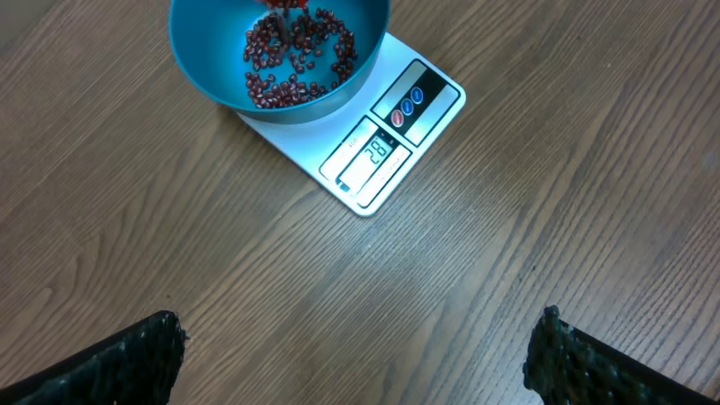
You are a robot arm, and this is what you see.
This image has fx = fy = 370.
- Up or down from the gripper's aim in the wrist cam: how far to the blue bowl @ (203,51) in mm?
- 53 mm up
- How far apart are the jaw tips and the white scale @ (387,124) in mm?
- Around 259 mm
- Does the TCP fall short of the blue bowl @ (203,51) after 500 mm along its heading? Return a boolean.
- False
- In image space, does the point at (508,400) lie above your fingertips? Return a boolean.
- False
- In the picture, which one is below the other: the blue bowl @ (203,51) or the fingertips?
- The fingertips
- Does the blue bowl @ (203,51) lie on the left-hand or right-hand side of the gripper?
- Left
